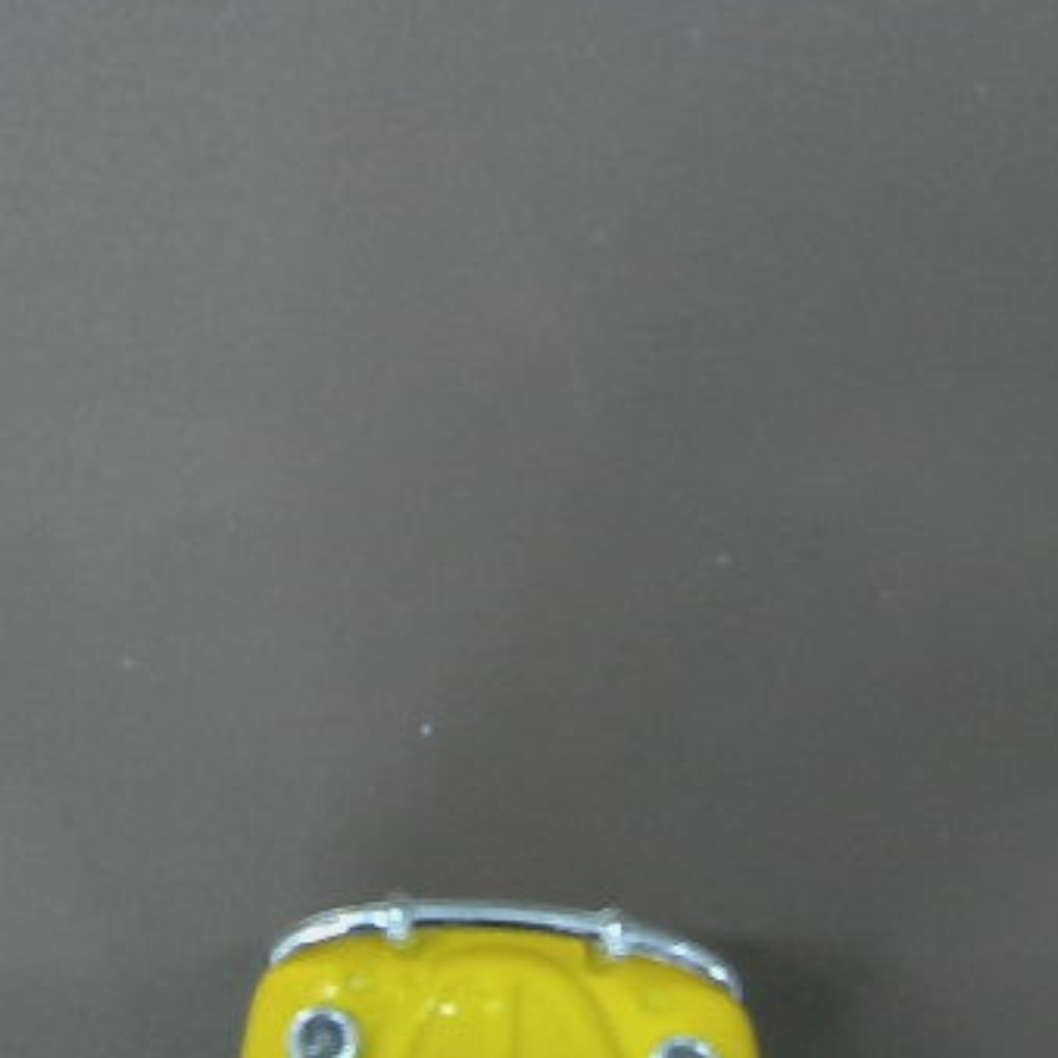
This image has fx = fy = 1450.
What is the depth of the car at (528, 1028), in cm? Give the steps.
Physical span ≈ 4.5 cm
Endpoints: (248, 1028), (750, 1028)
Span in the image = 750 - 248 = 502 px
Distance from the camera = focal length * physical span / span in the image = 1450 * 4.5 / 502 = 13.0 cm
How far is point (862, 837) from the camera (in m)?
0.168
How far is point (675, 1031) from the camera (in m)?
0.127
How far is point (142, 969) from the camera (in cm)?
17.2
